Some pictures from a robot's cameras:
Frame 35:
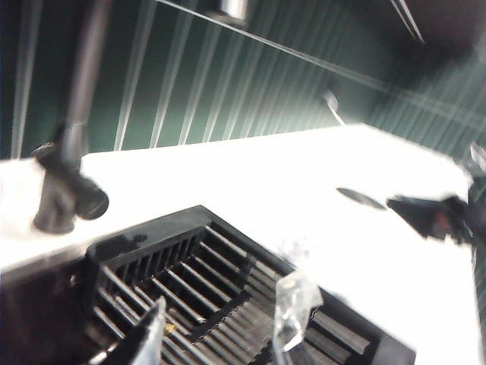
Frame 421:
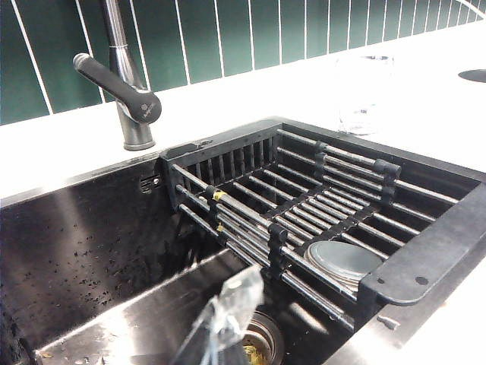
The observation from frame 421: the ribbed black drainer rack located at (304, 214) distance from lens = 455 millimeters.
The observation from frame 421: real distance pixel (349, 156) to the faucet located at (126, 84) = 299 millimeters.
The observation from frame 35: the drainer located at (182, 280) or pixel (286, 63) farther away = Pixel (286, 63).
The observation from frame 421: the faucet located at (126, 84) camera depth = 418 millimeters.
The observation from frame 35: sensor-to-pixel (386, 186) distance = 1181 millimeters.
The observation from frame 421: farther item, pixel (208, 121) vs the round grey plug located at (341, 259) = Pixel (208, 121).
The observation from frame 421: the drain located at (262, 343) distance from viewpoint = 408 millimeters.
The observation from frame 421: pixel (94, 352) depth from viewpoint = 449 millimeters.
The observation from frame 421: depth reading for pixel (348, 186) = 481 millimeters.
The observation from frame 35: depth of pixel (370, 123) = 1968 millimeters.
